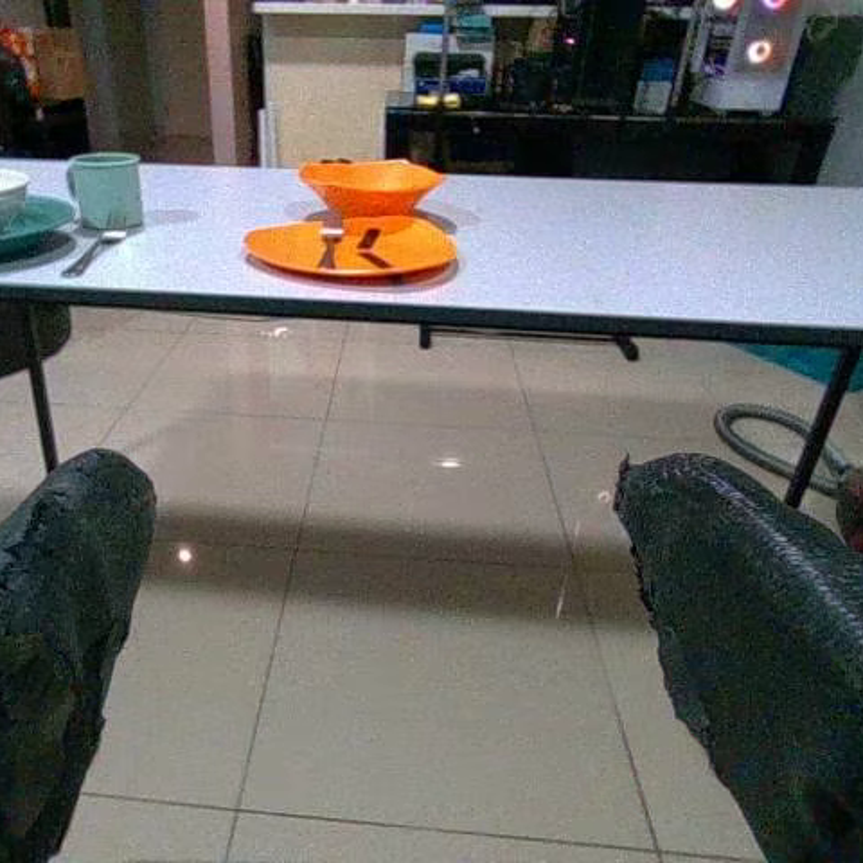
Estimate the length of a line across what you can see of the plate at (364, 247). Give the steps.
True size: about 20.8 cm
Edge pixels: (251, 254), (452, 242)
Size in the image = sqrt((452 - 251)^2 + (254 - 242)^2) = 201 px
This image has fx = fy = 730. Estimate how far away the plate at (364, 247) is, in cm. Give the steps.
Distance = focal length * true size / size in the image = 730 * 20.8 / 201 = 75.5 cm
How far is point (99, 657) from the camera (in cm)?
7.9
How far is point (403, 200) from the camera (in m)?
0.81
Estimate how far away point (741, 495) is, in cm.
8.1
